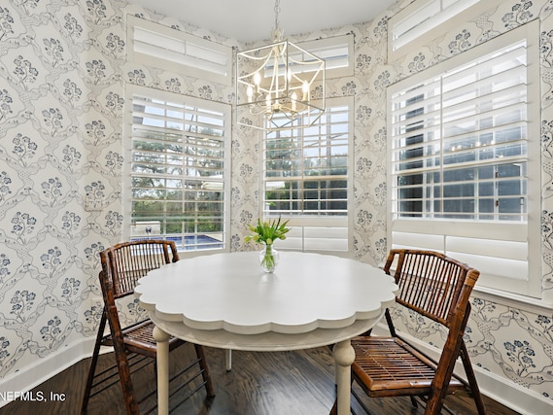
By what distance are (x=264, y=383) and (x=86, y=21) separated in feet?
10.2

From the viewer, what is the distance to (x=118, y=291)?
167 centimetres

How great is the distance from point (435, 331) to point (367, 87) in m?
2.17

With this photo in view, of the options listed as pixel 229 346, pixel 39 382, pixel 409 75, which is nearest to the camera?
pixel 229 346

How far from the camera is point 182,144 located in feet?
9.22

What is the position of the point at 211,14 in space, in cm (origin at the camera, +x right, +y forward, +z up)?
(-61, 273, 181)

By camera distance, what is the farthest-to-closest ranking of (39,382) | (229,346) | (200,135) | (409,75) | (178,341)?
(200,135)
(409,75)
(39,382)
(178,341)
(229,346)

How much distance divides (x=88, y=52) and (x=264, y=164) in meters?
1.82

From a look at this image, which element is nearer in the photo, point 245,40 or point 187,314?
point 187,314

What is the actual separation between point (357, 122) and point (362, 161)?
0.39 metres

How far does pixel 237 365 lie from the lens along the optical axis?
2.22m

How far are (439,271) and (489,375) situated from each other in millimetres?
978

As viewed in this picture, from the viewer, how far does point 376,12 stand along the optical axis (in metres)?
2.68

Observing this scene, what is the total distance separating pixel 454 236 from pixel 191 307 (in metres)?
1.92

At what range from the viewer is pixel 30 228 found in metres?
1.93

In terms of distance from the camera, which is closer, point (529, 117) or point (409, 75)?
point (529, 117)

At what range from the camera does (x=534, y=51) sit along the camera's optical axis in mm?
1714

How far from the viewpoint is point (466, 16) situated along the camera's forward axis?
205cm

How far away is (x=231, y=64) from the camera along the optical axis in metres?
3.12

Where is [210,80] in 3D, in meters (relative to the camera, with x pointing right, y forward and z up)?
(-0.68, 2.98, 1.30)

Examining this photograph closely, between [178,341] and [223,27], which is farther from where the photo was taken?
[223,27]

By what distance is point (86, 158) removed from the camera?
7.77 feet

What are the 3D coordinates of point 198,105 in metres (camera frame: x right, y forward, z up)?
(-0.78, 2.91, 1.02)
